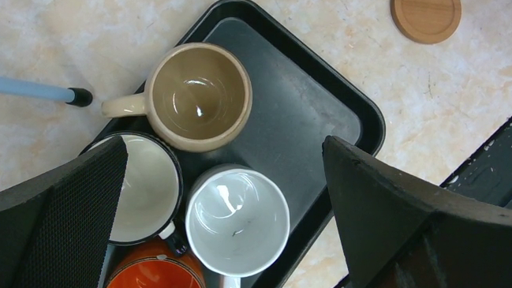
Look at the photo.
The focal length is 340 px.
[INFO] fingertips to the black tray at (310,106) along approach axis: 17 cm
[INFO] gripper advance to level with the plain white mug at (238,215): 6 cm
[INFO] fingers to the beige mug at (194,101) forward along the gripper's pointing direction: 14 cm
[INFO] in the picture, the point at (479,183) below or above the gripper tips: below
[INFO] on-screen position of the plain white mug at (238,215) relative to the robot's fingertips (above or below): below
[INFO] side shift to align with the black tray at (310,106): 10 cm to the right
